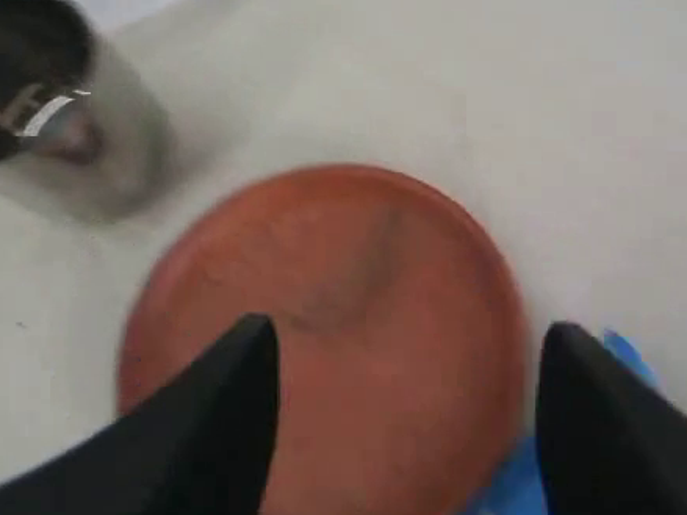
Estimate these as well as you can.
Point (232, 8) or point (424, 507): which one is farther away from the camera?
point (232, 8)
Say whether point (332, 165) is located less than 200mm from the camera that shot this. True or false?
false
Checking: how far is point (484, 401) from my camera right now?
277mm
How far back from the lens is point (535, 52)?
312mm
